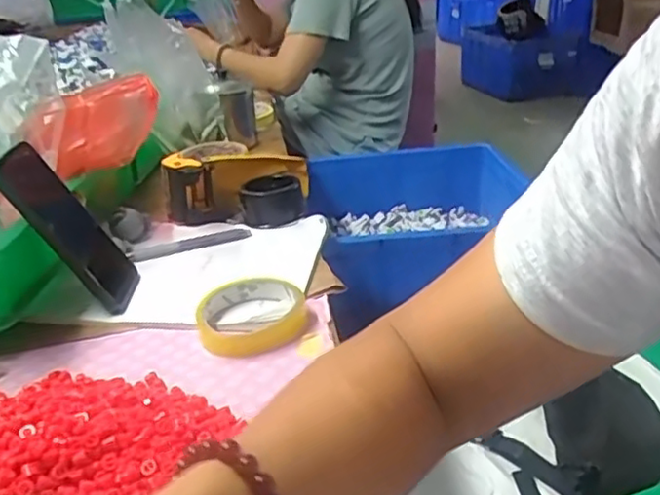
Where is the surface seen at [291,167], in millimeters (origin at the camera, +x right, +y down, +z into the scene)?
(-47, -100, 831)

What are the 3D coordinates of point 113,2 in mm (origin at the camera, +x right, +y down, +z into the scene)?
(-357, -405, 1112)

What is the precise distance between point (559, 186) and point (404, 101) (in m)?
1.46

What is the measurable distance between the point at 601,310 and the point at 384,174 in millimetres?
1340

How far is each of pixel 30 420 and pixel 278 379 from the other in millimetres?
175

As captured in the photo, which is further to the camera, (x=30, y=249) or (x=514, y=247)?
(x=30, y=249)

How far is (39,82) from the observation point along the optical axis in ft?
2.40

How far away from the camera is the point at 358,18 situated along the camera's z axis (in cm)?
158.2

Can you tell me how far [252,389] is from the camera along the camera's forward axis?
1.689 ft

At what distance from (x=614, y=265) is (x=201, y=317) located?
0.41 m

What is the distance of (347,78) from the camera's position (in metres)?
1.65

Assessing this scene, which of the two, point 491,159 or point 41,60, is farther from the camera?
point 491,159

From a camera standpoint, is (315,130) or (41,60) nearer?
(41,60)

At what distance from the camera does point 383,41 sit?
163.0 centimetres

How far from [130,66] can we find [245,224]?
0.47m

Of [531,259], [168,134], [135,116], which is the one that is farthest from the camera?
[168,134]

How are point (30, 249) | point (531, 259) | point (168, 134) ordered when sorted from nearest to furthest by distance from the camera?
point (531, 259)
point (30, 249)
point (168, 134)

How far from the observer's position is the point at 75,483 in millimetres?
412

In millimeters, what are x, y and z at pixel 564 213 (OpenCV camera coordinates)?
(92, -13, 257)

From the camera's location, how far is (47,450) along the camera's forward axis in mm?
420

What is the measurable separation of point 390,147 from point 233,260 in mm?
995

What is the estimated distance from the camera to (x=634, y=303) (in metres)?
0.25

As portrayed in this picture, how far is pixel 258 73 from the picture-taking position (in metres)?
1.45
